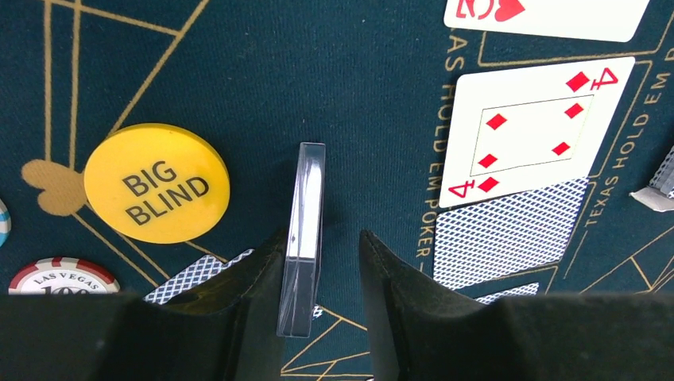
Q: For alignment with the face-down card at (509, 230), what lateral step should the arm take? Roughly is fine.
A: right by 10 centimeters
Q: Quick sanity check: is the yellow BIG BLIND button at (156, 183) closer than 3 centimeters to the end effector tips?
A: no
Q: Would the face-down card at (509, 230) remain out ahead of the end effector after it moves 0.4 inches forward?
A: yes
